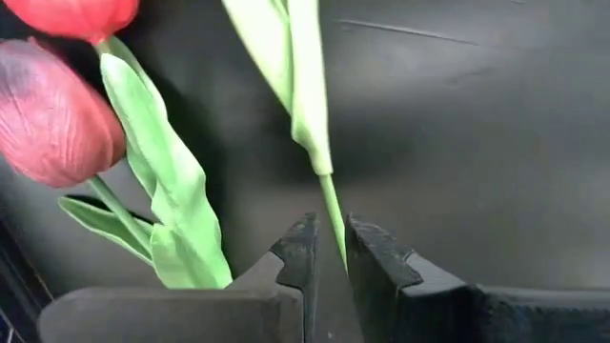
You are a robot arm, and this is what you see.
> Fingertips to the stem at pixel [98, 185], what's the distance? Report lengths in cm. Number only.
9.6
> To point the jaws dead-on at the bright red tulip at pixel [62, 136], how much should they move horizontally and vertically in the end effector's frame? Report lengths in cm.
8.3 to the left; 3.5 up
> What's the remaining forward stroke to the green leaf at pixel [98, 219]? Report lengths in cm. Number only.
2.1
> For alignment with the green leaf at pixel [98, 219], is a left correction of the hand required?
Yes
> Tell me the distance from the viewpoint to the bright red tulip at pixel [62, 136]. Report lengths in cm. Number only.
9.2
